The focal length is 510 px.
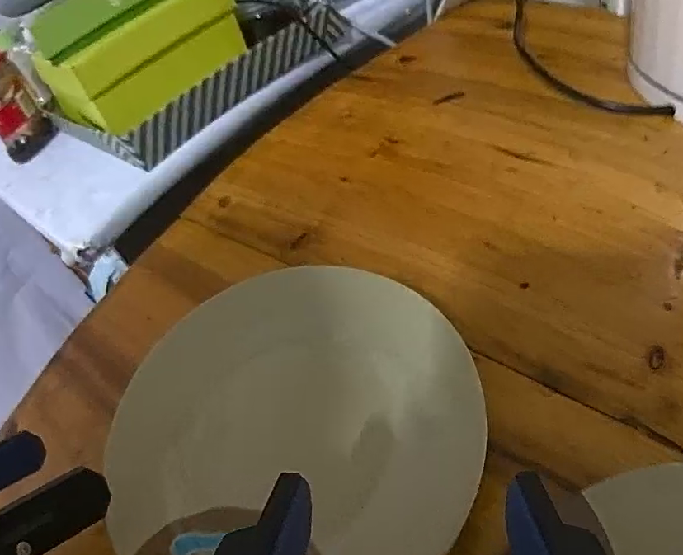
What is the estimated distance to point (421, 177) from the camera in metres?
0.267

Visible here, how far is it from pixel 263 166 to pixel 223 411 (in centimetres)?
17.5

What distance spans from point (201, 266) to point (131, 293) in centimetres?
4.8

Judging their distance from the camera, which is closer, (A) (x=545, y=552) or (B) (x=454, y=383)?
(A) (x=545, y=552)

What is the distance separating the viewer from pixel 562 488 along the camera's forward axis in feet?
0.477

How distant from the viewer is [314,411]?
0.600ft

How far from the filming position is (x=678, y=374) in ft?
0.516

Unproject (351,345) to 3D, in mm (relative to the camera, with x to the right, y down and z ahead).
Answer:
(4, 26, 193)

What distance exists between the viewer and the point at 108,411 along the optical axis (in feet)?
0.744

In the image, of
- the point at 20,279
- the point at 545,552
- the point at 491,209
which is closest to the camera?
the point at 545,552

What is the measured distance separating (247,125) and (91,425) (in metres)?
0.281

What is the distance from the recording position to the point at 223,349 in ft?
0.687

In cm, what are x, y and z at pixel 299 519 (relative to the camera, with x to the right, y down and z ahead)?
(-1.0, 5.2, 10.1)

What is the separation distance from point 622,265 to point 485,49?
23.8 cm

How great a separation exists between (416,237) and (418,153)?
6.8 cm

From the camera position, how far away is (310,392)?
0.189 meters

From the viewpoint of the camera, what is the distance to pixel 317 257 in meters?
0.249

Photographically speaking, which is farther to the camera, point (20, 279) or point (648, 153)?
point (20, 279)

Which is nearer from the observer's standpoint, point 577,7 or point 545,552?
point 545,552

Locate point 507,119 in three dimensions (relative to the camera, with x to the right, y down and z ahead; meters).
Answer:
(0.097, -0.098, 0.286)

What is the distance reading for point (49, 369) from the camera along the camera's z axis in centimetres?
26.3

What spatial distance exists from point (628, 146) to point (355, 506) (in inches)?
9.32

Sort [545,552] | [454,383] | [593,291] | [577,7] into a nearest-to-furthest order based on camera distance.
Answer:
[545,552] → [454,383] → [593,291] → [577,7]
